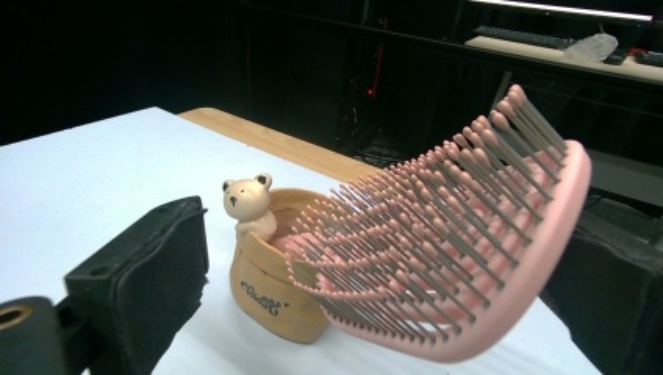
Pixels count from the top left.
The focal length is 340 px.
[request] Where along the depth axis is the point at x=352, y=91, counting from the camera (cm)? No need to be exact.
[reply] It's 172 cm away.
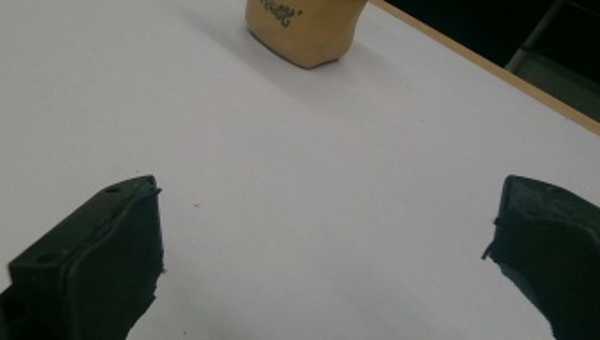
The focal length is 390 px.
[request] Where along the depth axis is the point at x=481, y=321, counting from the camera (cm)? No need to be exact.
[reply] It's 17 cm away.
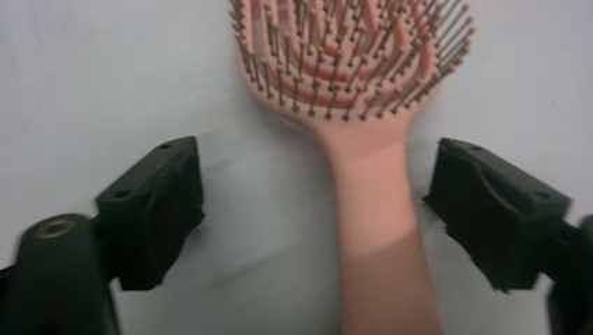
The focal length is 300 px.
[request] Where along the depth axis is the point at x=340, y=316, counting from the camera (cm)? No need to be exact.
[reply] It's 9 cm away.
